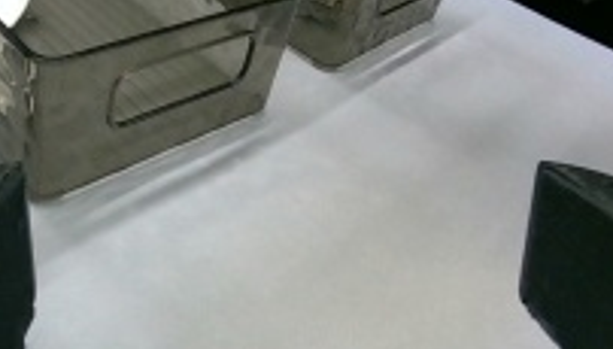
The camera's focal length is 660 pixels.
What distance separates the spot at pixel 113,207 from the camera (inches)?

11.3 inches.

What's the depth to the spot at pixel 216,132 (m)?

0.346 meters.

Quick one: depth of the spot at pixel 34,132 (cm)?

25.1 centimeters.

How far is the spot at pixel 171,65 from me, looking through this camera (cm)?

36.7 centimeters.

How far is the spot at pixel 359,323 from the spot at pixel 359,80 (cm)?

19.0 centimeters.

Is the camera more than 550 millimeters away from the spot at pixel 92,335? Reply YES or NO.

NO.

